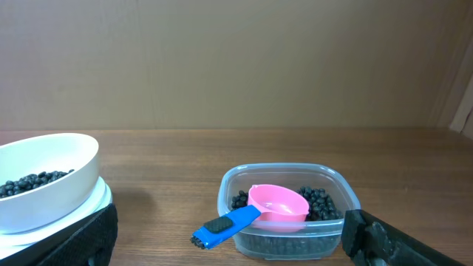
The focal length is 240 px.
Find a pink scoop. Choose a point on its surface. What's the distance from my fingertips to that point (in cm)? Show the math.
Where the fingertips would meet: pixel (233, 220), depth ≈ 9.5 cm
Pink scoop: pixel (281, 205), depth ≈ 31.9 cm
Ahead = object depth - fingertip depth = 31.9 - 9.5 = 22.4 cm
Right of the fingertips ≈ 6.4 cm
Down from the fingertips ≈ 6.3 cm
Distance = sqrt(ahead^2 + right^2 + down^2) = sqrt(22.4^2 + 6.4^2 + 6.3^2) = 24.1 cm
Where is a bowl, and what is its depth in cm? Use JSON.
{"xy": [63, 151], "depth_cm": 39.1}
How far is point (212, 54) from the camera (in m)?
0.564
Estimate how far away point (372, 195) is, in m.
0.389
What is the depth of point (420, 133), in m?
0.593
